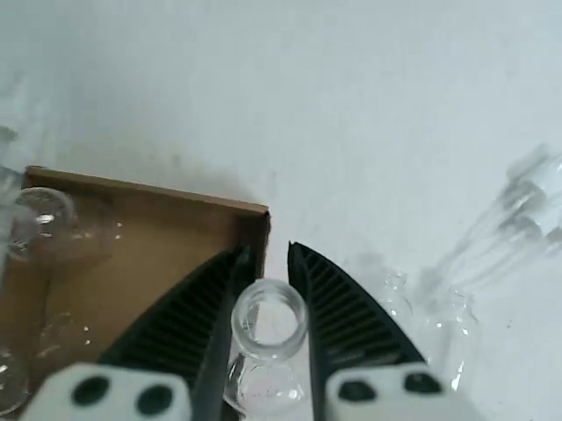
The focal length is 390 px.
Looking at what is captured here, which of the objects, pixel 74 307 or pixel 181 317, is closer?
pixel 181 317

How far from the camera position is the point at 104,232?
0.288m

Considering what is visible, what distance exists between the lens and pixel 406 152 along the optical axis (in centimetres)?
31.0

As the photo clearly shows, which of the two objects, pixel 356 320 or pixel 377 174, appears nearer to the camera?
pixel 356 320

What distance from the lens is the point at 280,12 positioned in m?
0.316

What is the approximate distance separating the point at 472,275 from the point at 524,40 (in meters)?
0.196

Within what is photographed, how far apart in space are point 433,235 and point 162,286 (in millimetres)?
207

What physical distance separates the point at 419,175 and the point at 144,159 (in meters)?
0.211

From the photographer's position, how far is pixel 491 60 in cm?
31.9

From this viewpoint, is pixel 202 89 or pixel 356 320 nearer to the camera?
pixel 356 320

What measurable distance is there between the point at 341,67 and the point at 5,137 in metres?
0.261

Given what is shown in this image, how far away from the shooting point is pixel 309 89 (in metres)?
0.311

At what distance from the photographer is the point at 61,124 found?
30.0 centimetres

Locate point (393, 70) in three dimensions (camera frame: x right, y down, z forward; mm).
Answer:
(83, -112, 316)

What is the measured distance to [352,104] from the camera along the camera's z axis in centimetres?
31.2

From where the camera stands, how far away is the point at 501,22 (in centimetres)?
32.3

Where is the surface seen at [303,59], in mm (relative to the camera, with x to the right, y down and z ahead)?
(11, -120, 314)

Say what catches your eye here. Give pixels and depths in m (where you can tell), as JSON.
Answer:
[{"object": "cardboard box", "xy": [158, 237], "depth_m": 0.294}, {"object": "clear bottle", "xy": [268, 321]}]
